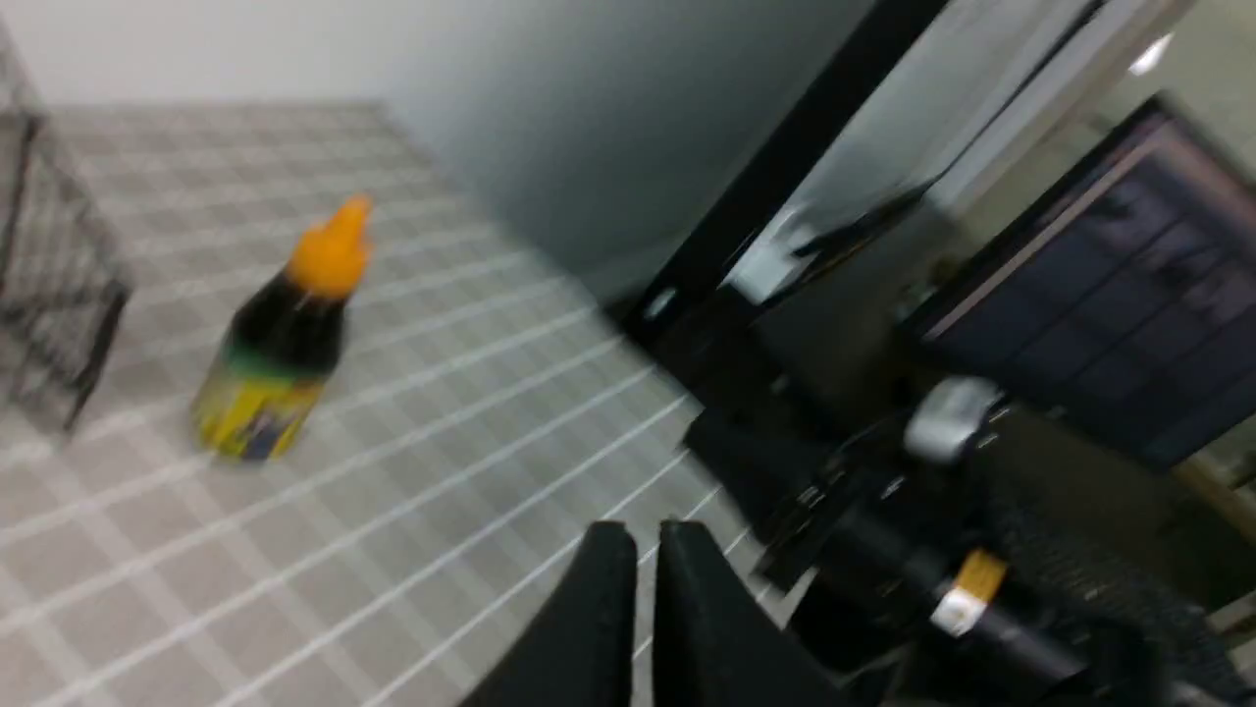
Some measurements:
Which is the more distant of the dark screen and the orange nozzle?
I think the dark screen.

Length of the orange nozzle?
Approximately 5.5 cm.

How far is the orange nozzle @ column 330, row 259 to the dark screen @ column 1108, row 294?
98.7 cm

